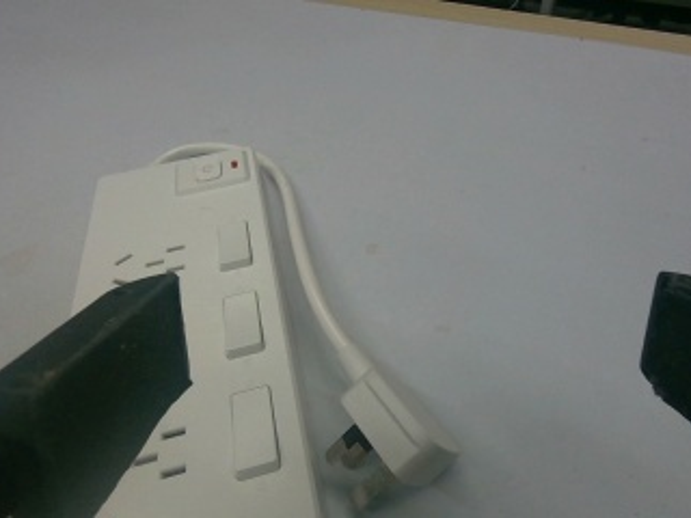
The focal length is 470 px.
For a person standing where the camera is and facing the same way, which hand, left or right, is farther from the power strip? Right
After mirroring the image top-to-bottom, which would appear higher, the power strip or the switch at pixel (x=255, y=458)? The switch
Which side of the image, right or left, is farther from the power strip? Right
